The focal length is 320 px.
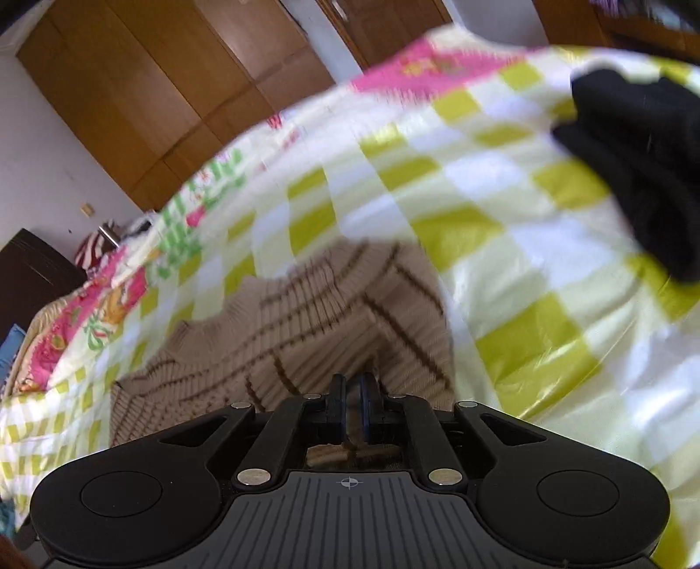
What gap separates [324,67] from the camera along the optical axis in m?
1.667

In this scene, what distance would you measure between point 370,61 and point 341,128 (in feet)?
7.530

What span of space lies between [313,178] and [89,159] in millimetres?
2418

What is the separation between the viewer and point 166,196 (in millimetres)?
2030

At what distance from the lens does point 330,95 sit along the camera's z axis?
2.305ft

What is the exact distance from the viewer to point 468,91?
345 mm

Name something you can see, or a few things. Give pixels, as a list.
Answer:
- black garment [647, 175]

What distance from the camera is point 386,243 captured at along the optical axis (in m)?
0.244

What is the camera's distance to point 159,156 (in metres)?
1.824

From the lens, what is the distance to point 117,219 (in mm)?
1793

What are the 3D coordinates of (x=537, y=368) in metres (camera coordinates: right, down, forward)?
(0.093, 0.033, 0.143)

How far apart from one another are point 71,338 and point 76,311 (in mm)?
144

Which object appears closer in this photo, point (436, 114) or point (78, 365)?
point (436, 114)

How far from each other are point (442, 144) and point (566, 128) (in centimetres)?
13.9

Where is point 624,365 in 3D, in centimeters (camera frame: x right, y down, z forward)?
(13.0, 3.0, 11.2)

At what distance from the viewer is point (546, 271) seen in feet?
0.546

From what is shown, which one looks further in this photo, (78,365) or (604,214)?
(78,365)

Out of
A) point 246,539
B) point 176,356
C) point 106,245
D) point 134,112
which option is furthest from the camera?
point 134,112
